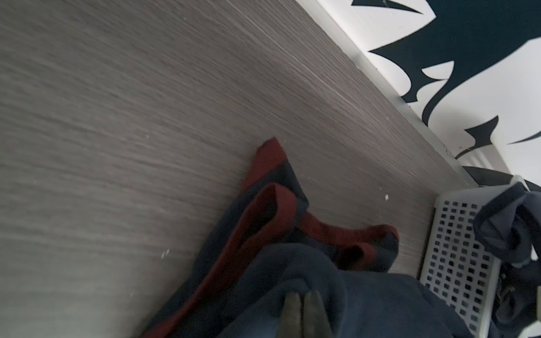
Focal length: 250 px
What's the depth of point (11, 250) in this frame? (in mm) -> about 140 millimeters
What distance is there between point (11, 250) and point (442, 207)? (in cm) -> about 48 centimeters
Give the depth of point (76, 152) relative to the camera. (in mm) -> about 150 millimeters
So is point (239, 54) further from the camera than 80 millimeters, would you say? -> yes
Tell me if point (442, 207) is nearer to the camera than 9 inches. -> no
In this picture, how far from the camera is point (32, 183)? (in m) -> about 0.14 meters
